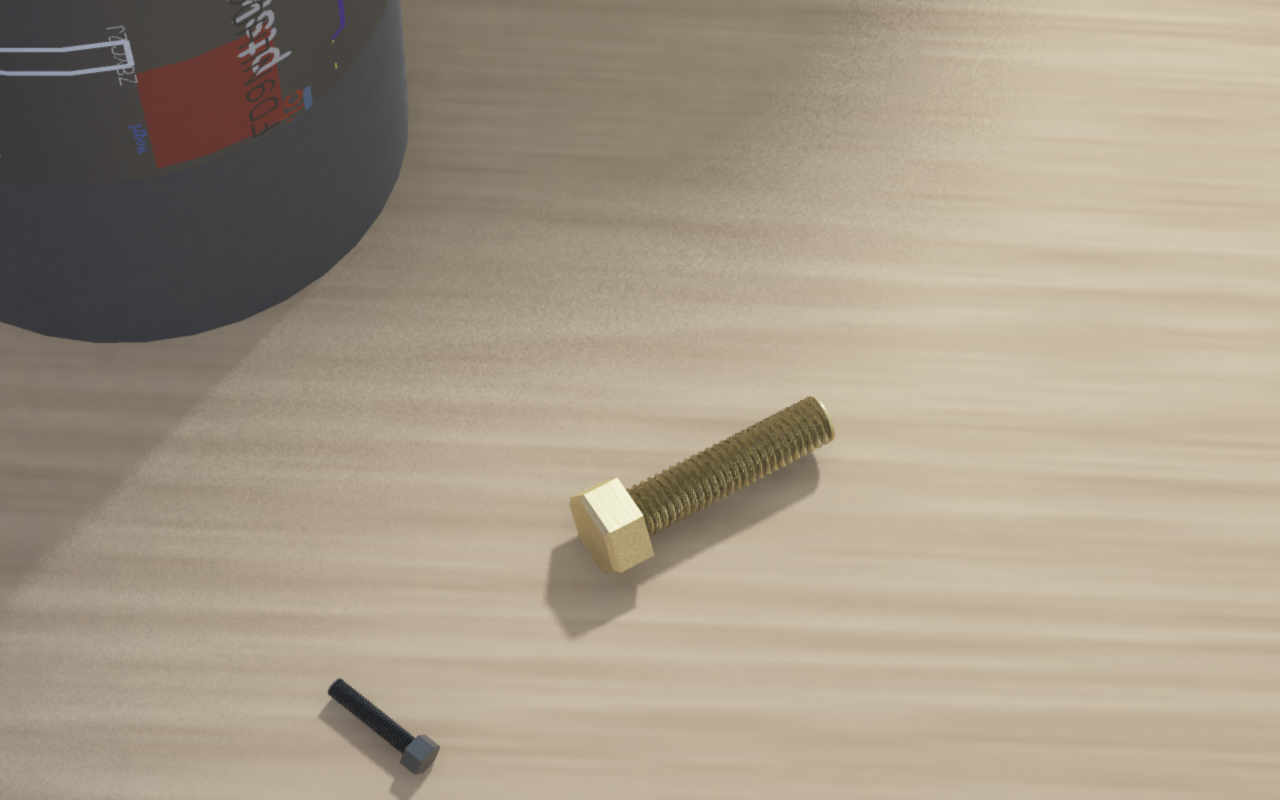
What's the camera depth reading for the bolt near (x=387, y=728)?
About 29.3 cm
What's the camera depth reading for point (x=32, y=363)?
About 32.6 cm
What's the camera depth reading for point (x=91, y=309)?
About 32.1 cm
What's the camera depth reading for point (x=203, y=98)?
About 28.7 cm
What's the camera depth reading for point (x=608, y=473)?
About 32.0 cm
